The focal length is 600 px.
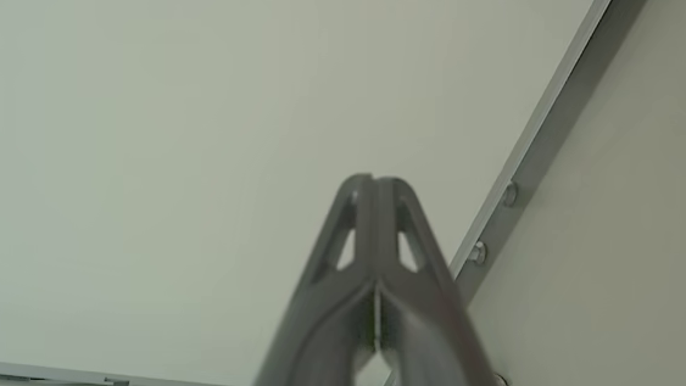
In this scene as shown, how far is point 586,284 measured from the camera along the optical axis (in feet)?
2.343

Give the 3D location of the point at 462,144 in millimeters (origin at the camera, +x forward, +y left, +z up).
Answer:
(758, -153, 62)

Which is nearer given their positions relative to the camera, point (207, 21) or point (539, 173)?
point (207, 21)

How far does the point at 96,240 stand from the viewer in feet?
2.500

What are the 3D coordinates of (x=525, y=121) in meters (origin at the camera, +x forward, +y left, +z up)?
(0.751, -0.234, 0.092)

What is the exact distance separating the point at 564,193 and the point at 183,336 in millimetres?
568

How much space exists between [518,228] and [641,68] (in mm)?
284

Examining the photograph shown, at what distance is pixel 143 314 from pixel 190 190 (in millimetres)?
217

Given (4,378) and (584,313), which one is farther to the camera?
(4,378)

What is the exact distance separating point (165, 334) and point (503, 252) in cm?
50.5

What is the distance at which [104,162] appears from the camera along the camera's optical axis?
0.701 meters

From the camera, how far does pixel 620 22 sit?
733 millimetres

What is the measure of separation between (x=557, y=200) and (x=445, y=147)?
0.173 meters

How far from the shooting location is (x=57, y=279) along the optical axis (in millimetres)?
785

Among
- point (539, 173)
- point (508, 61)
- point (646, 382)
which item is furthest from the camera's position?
point (539, 173)

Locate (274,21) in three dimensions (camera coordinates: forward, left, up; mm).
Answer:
(635, 73, 186)

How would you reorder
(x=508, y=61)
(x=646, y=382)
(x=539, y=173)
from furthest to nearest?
1. (x=539, y=173)
2. (x=508, y=61)
3. (x=646, y=382)

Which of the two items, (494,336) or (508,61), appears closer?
(508,61)

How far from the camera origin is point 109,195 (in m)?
0.727

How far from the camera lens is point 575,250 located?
0.744m

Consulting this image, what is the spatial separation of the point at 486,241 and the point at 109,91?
1.943 feet

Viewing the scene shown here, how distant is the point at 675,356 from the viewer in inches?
22.88

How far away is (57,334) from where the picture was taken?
838 millimetres
